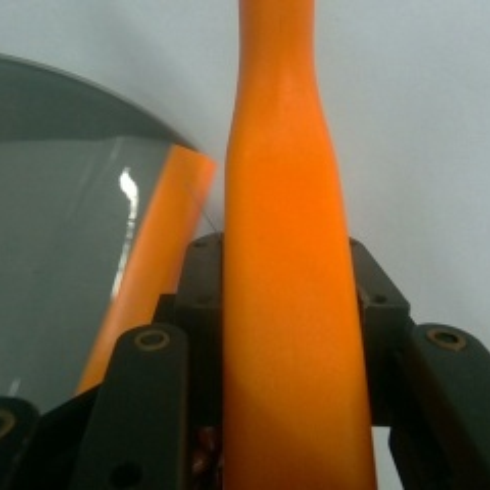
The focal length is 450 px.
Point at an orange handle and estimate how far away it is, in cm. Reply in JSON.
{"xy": [297, 423], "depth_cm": 6.7}
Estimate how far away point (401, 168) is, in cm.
16.1
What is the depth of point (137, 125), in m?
0.170
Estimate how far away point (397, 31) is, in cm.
18.5
